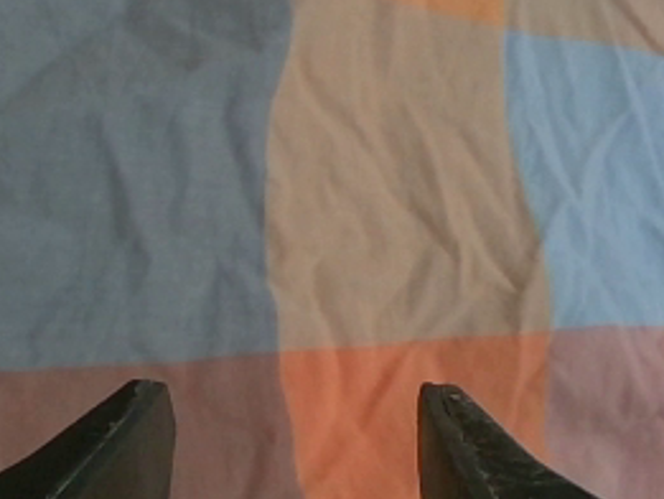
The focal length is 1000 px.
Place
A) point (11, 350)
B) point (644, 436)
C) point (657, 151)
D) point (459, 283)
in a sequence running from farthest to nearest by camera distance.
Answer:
point (657, 151), point (644, 436), point (459, 283), point (11, 350)

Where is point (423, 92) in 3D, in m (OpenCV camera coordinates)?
(0.028, -0.047, 0.305)

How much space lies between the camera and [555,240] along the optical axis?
335mm

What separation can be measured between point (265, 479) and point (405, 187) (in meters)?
0.096

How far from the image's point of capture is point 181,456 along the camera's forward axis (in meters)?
0.243

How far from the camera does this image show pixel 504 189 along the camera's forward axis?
0.326 meters

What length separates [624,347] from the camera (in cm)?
34.3

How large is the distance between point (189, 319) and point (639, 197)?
18.7 cm

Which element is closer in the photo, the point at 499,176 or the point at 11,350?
the point at 11,350

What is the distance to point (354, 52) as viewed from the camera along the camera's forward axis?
0.291 metres

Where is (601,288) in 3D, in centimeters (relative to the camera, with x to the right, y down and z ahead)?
(9.3, 1.4, 34.2)

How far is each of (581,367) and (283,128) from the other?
0.133 meters

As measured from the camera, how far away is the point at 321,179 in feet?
0.913

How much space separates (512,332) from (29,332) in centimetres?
15.7

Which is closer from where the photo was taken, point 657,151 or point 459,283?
point 459,283

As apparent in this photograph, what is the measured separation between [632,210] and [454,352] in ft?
0.324

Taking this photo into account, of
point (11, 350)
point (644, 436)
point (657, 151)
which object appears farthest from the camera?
point (657, 151)

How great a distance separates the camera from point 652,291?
1.166 ft

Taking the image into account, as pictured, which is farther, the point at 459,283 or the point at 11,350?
the point at 459,283

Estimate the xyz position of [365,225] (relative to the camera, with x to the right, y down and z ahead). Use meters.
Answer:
(0.009, -0.007, 0.285)

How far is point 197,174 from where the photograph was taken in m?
0.255

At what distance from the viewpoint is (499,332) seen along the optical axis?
0.315m

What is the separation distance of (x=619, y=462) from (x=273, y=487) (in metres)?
0.137
